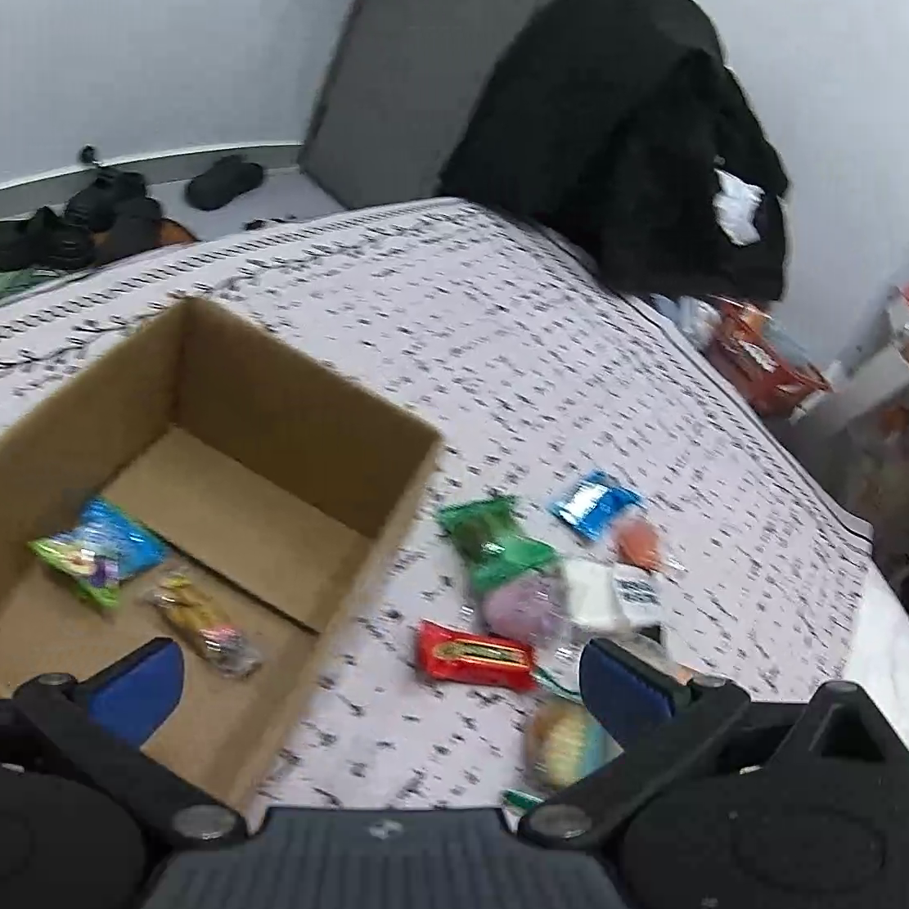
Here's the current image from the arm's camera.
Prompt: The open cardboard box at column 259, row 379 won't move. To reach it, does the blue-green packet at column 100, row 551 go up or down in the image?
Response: Up

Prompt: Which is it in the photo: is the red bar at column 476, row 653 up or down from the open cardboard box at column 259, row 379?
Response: Down

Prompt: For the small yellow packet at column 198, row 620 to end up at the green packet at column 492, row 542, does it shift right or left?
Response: Right

